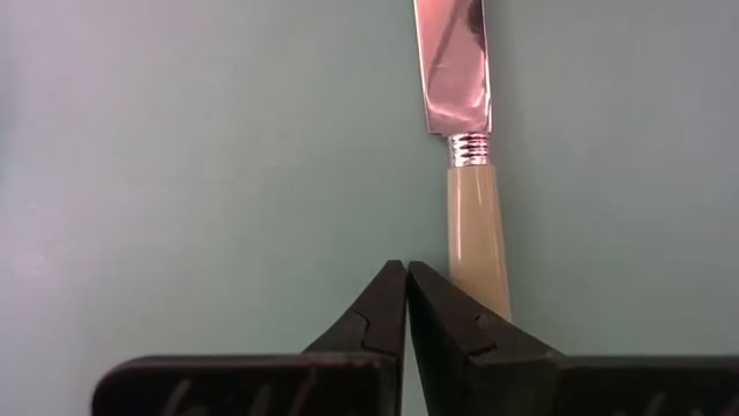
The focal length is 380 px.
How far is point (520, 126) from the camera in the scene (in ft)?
0.34

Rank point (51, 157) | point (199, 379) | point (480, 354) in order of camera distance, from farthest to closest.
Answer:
point (51, 157) > point (480, 354) > point (199, 379)

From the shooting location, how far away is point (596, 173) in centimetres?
10.0

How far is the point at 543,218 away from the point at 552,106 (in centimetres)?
3.1

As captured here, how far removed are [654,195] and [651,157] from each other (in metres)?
0.01

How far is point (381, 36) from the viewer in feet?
0.35

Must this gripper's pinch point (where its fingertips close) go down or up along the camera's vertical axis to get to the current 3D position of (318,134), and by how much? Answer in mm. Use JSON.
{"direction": "up", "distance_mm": 41}

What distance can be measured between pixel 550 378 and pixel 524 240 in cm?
6.9

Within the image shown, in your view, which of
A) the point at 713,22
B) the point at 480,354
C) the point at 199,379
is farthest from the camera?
the point at 713,22

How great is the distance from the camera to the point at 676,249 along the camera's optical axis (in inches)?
3.85

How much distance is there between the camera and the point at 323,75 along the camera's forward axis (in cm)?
10.8

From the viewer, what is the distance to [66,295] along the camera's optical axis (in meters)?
0.12

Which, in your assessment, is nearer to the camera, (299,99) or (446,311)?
(446,311)

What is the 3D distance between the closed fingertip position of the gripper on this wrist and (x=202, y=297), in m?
0.06

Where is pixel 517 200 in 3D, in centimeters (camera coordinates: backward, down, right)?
(-10.2, -0.3, 4.0)

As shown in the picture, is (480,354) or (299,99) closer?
(480,354)

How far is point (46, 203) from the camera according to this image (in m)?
0.12

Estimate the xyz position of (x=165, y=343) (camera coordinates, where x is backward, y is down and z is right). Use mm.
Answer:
(-113, 40, -63)

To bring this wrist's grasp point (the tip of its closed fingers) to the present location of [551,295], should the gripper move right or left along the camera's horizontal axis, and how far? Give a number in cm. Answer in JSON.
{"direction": "right", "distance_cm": 3.8}

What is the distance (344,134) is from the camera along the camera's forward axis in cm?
10.8

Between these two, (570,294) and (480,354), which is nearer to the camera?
(480,354)

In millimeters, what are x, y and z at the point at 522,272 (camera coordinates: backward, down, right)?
(-102, 17, 41)

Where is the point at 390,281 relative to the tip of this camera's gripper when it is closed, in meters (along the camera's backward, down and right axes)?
(0.020, -0.002, -0.006)

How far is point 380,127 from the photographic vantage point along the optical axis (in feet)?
0.35

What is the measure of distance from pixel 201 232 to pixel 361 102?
6.2cm

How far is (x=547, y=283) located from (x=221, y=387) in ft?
0.30
